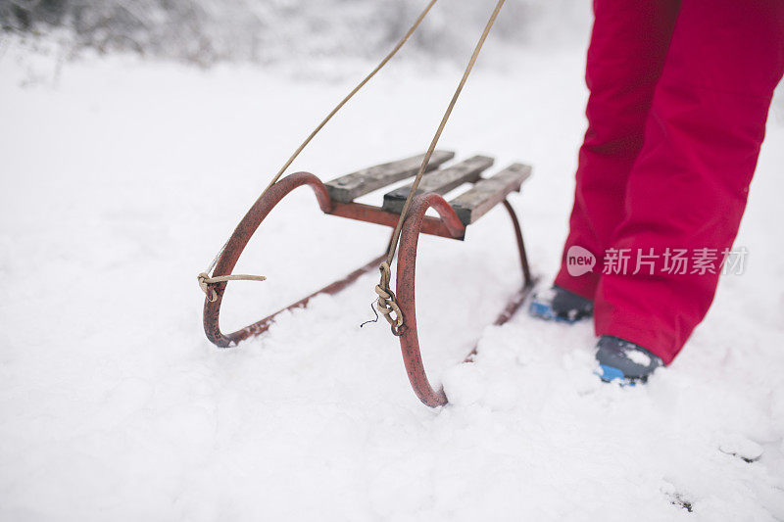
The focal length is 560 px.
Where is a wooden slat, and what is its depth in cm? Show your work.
Location: (381, 176)
Opposite edges: (329, 193), (454, 153)
Size in pixels = √((454 − 329)² + (193 − 153)²) = 131 px
True size ≈ 23.7 cm
Distance = focal length × true size ÷ size in pixels = 560 × 23.7 ÷ 131 = 101.3 cm
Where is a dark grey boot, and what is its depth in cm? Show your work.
Location: (560, 306)
Opposite edges: (531, 303), (593, 308)
Size in pixels = √((593 − 531)² + (308 − 303)²) = 62 px
True size ≈ 12.6 cm
Distance = focal length × true size ÷ size in pixels = 560 × 12.6 ÷ 62 = 113.8 cm
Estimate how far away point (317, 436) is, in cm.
76.7
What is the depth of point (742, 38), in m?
0.825
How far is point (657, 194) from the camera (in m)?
0.913
